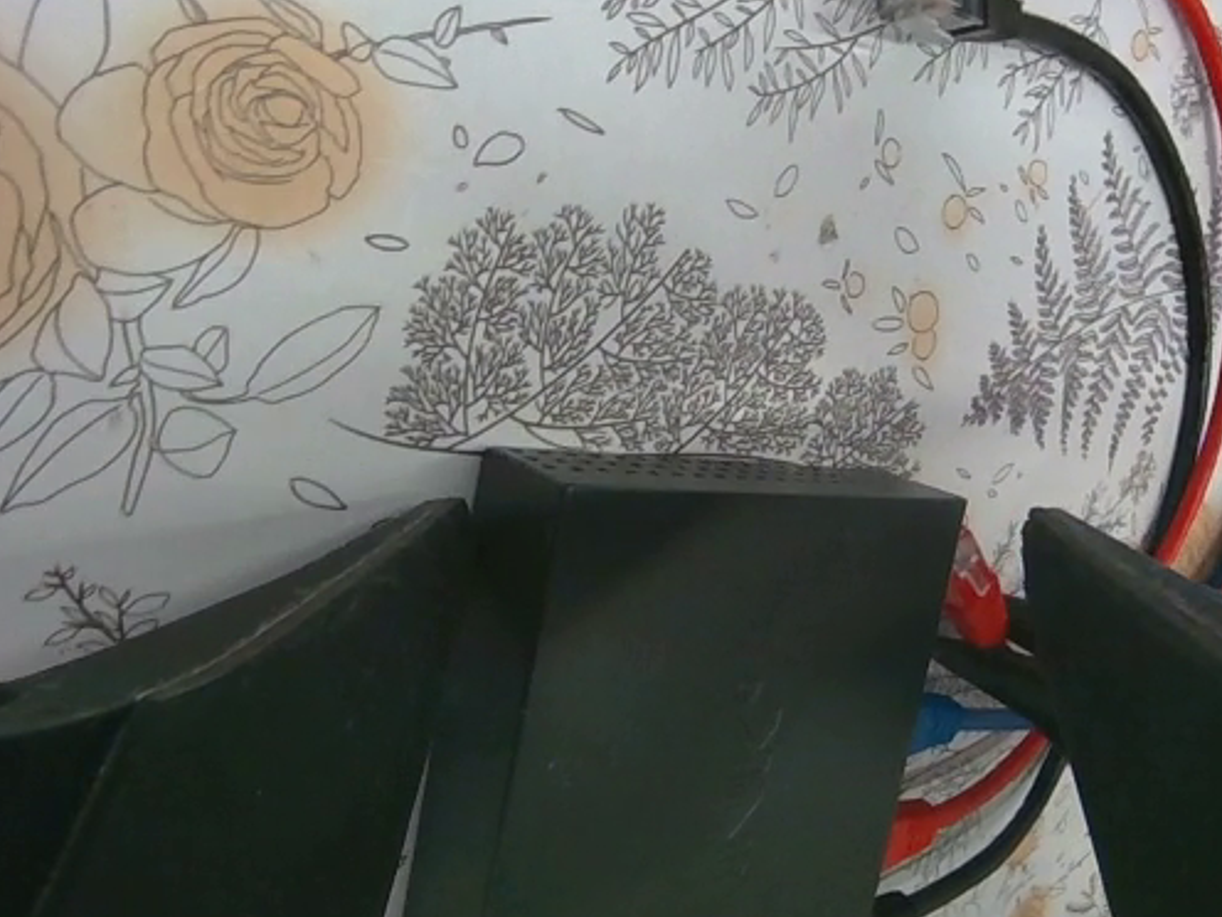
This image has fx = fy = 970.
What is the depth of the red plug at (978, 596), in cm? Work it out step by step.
True size ≈ 2.4 cm
Edges: (978, 543), (978, 644)
Size in pixels = 644 − 543 = 101 px
Distance from the camera = focal length × true size ÷ size in pixels = 970 × 2.4 ÷ 101 = 23.0 cm
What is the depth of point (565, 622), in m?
0.14
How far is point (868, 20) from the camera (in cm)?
19.0
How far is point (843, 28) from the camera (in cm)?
18.6
